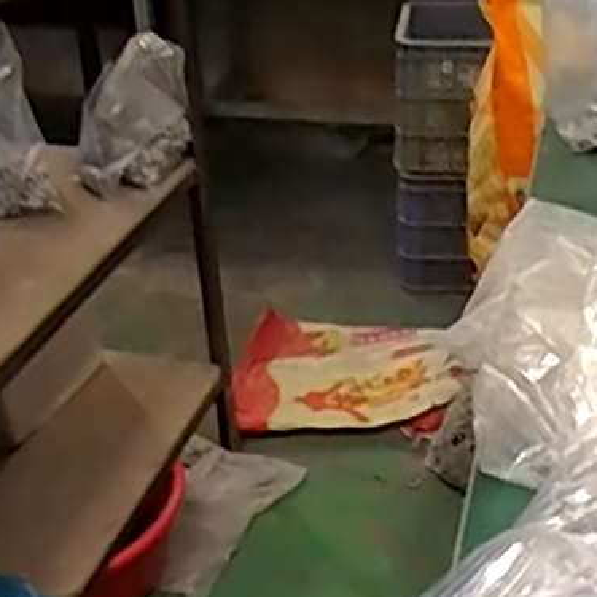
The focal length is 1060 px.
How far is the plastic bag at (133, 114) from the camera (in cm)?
145.2
